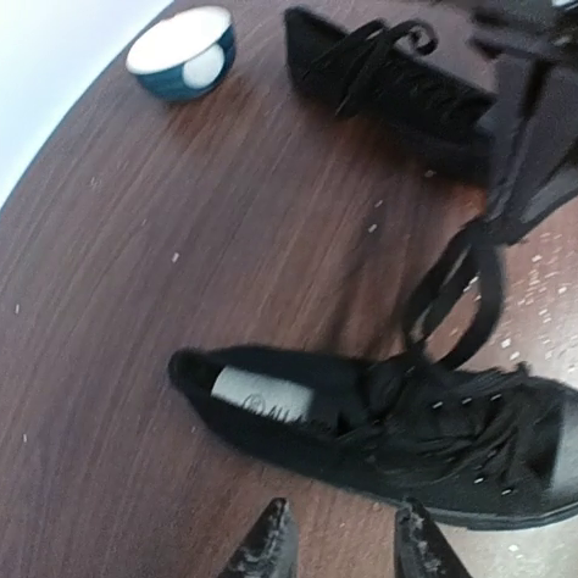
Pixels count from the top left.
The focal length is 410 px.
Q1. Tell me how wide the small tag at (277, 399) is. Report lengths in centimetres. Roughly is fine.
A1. 2 centimetres.

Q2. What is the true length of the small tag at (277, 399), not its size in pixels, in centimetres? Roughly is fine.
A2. 5 centimetres.

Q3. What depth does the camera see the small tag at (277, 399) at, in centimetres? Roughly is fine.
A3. 19 centimetres.

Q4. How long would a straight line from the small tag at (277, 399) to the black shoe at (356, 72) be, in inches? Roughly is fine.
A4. 10 inches.

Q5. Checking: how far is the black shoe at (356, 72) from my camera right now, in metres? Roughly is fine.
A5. 0.28 metres.

